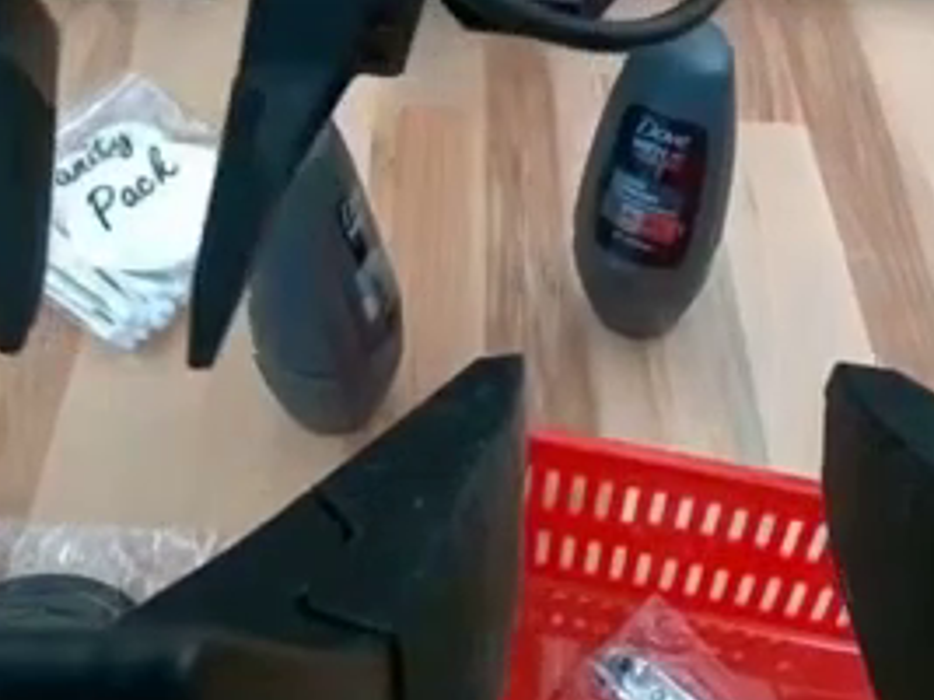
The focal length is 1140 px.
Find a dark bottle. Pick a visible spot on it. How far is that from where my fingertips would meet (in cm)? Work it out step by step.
Where the fingertips would meet: pixel (680, 400), depth ≈ 10.9 cm
Dark bottle: pixel (662, 148), depth ≈ 33.1 cm
Ahead = object depth − fingertip depth = 33.1 − 10.9 = 22.2 cm
Right of the fingertips ≈ 1.6 cm
Down from the fingertips ≈ -3.5 cm
Distance = √(ahead² + right² + down²) = √(22.2² + 1.6² + (-3.5)²) = 22.5 cm
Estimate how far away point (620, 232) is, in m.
0.350
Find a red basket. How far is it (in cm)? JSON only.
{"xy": [680, 530], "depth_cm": 29.6}
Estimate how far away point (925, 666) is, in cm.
8.2
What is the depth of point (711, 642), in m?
0.307
